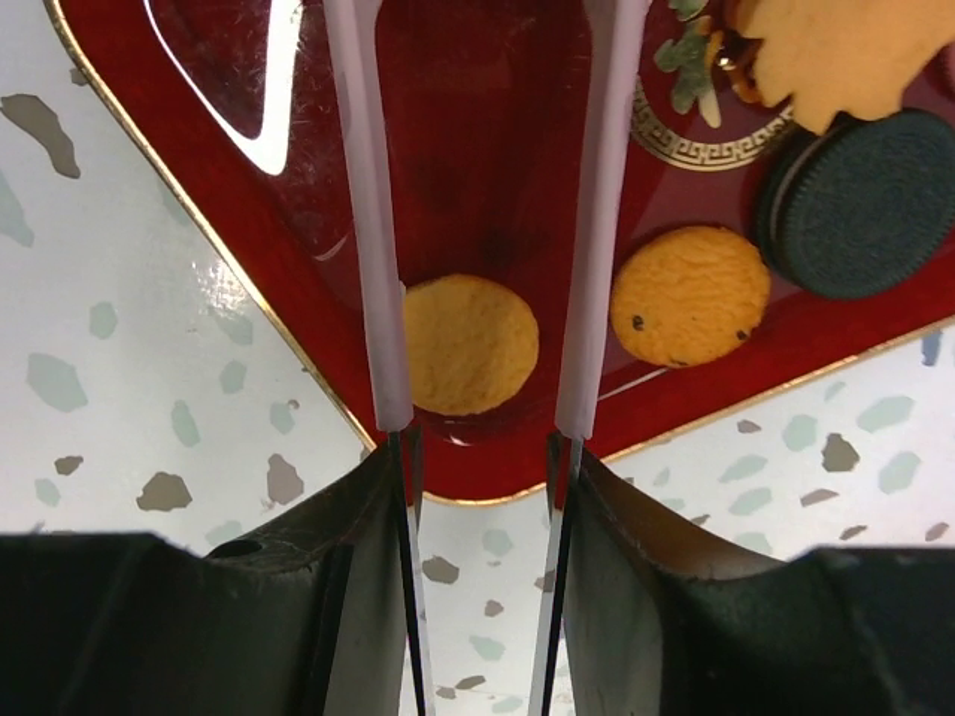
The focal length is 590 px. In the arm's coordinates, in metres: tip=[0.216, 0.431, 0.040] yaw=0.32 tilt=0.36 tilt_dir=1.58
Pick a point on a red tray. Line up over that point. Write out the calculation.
Red tray: pixel (482, 75)
Where the gripper would land: (477, 400)
Offset right in the picture ≈ 0.003 m
Offset up in the picture ≈ 0.081 m
Picture right, in the arm's axes = (cos(yaw), sin(yaw)) = (cos(0.32), sin(0.32)) = (0.949, 0.315)
Picture up, in the arm's axes = (-sin(yaw), cos(yaw)) = (-0.315, 0.949)
Move = offset right × picture right + offset up × picture up = 0.003 × (0.949, 0.315) + 0.081 × (-0.315, 0.949) = (-0.023, 0.078) m
New position = tip + move = (0.216, 0.431) + (-0.023, 0.078) = (0.193, 0.509) m
Distance to move = √((-0.023)² + 0.078²) = 0.081 m
Lined up to begin with (within 0.02 m)? 0.081 ≥ 0.02, so no
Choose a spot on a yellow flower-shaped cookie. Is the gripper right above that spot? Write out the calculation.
Yellow flower-shaped cookie: pixel (837, 55)
Where the gripper would land: (477, 400)
Offset right in the picture ≈ 0.075 m
Offset up in the picture ≈ 0.086 m
Picture right, in the arm's axes = (cos(yaw), sin(yaw)) = (cos(0.32), sin(0.32)) = (0.949, 0.315)
Picture up, in the arm's axes = (-sin(yaw), cos(yaw)) = (-0.315, 0.949)
Move = offset right × picture right + offset up × picture up = 0.075 × (0.949, 0.315) + 0.086 × (-0.315, 0.949) = (0.044, 0.105) m
New position = tip + move = (0.216, 0.431) + (0.044, 0.105) = (0.260, 0.536) m
Distance to move = √(0.044² + 0.105²) = 0.114 m
Lined up (within 0.02 m)? 0.114 ≥ 0.02, so no
